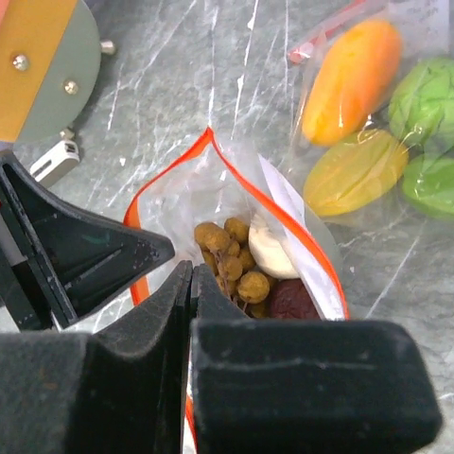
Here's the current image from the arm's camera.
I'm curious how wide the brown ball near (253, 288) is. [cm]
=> 2.7cm
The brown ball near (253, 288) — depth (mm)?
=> 321mm
